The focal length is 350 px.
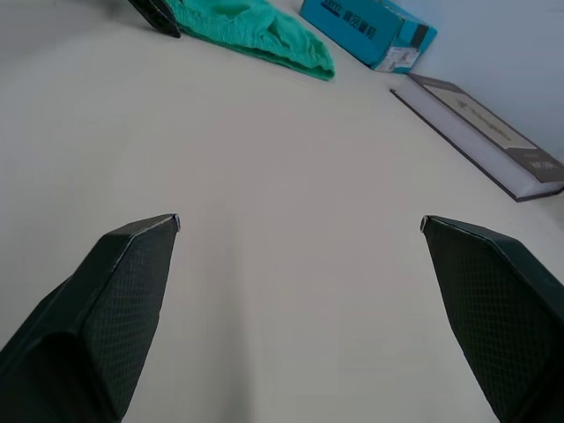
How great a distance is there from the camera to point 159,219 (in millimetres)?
91

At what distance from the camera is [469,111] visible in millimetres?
521

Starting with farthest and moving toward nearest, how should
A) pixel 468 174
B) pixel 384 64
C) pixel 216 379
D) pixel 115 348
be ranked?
1. pixel 384 64
2. pixel 468 174
3. pixel 216 379
4. pixel 115 348

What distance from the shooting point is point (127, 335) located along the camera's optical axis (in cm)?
6.7

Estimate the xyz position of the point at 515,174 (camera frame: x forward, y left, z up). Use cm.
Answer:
(42.8, -28.9, 4.4)

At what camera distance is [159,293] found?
8.6 cm

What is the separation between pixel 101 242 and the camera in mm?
70

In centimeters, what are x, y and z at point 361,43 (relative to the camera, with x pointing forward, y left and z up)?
(61.9, -14.0, 30.0)

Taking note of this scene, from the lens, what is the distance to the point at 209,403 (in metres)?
0.126

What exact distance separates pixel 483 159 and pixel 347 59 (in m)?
0.291

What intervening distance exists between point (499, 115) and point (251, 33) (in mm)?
450

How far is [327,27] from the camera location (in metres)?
0.663

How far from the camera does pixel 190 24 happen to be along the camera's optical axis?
14.80 inches

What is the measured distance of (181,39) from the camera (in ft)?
1.269

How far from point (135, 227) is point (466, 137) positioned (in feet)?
1.630

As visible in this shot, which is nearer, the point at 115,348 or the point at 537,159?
the point at 115,348

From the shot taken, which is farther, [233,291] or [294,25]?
[294,25]

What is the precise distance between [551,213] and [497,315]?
1.508 ft

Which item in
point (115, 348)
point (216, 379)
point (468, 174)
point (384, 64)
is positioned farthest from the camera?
point (384, 64)

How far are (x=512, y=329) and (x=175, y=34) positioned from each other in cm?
40.5

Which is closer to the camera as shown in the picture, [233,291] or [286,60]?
[233,291]

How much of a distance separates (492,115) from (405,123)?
0.649ft

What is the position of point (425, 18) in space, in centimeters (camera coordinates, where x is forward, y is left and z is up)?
(65.9, -27.1, 37.0)
